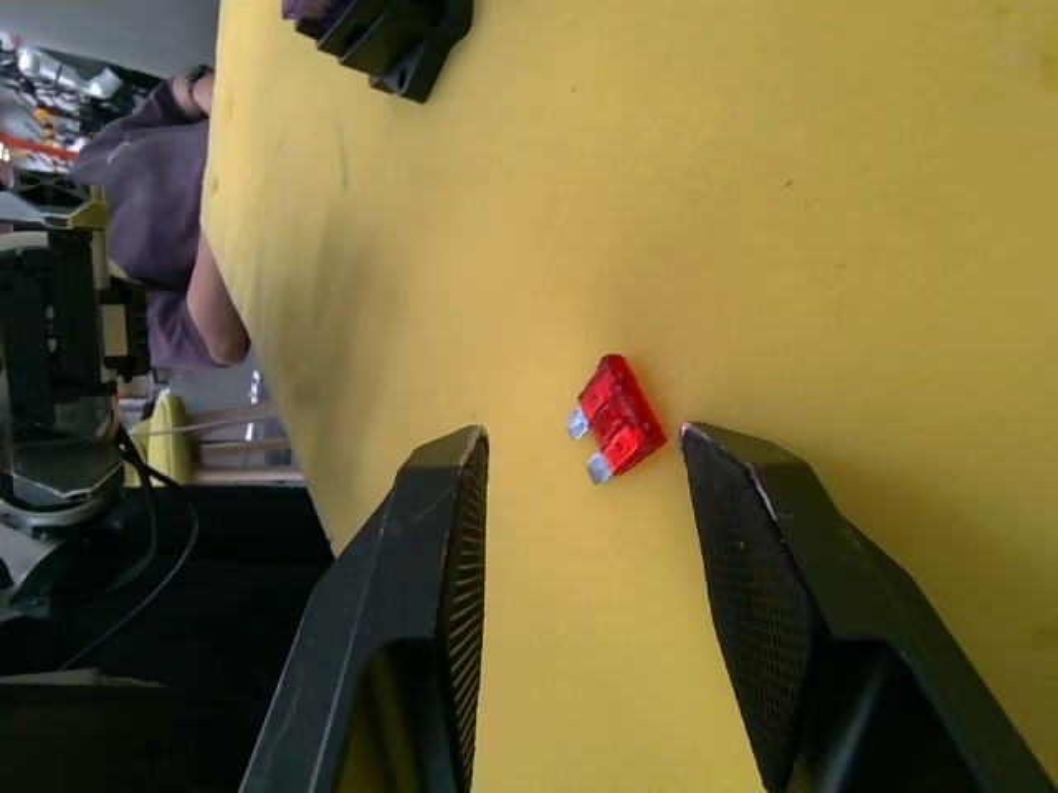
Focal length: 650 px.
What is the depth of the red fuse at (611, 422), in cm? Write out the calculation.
True span ≈ 1.9 cm
Opposite edges: (590, 380), (634, 467)
Span in pixels = √((634 - 590)² + (467 - 380)²) = 97 px
Distance = focal length · true span / span in pixels = 650 · 1.9 / 97 = 12.7 cm
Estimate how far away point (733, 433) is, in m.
0.100
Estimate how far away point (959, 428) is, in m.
0.076
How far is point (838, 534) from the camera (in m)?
0.067
